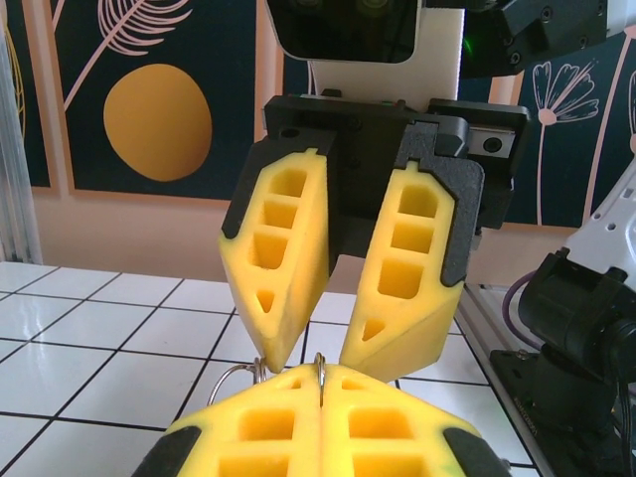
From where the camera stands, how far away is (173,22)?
1.899ft

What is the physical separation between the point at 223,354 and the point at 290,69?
16.45 inches

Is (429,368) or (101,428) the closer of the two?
(101,428)

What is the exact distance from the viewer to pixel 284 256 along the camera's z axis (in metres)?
0.110

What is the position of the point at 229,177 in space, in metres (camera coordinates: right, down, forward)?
(-0.142, -0.103, 0.641)

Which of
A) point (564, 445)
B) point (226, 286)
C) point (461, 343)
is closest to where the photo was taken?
point (564, 445)

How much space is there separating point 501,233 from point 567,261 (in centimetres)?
32.8

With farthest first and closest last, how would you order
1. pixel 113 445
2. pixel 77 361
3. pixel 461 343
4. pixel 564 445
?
pixel 461 343, pixel 77 361, pixel 564 445, pixel 113 445

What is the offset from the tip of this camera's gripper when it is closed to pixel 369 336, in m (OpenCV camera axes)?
(0.012, -0.010, 0.007)

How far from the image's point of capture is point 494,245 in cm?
64.4

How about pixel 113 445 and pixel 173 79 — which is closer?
pixel 113 445

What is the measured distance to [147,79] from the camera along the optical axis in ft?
1.985

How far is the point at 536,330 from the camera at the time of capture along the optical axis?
337 millimetres

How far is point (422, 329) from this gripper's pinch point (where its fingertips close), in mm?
29

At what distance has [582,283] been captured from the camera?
309 mm

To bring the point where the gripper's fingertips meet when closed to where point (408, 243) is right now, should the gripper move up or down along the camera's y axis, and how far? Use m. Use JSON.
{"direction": "up", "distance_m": 0.033}

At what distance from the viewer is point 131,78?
0.606 meters

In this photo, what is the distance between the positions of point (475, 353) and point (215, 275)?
439 millimetres

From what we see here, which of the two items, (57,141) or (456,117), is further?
(57,141)

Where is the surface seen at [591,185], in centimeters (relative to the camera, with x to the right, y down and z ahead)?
(43.1, -8.7, 60.8)

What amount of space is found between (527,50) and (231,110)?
0.496 meters

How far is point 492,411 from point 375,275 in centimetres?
34.5

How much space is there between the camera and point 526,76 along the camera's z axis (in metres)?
0.572

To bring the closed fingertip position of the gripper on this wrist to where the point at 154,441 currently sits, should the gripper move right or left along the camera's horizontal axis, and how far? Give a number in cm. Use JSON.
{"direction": "left", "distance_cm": 13.1}

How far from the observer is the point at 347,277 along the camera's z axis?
2.174 ft

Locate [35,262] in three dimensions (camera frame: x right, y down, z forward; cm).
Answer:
(-50.4, 4.0, 69.8)

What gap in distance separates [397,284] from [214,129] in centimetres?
57.6
